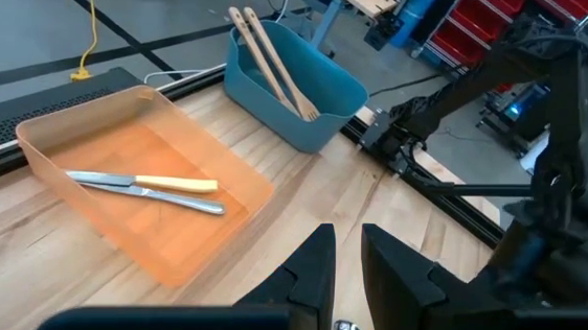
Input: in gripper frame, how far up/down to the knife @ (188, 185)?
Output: down: 11.3 cm
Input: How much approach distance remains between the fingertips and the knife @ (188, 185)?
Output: 35.6 cm
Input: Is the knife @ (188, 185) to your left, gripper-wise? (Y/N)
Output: Y
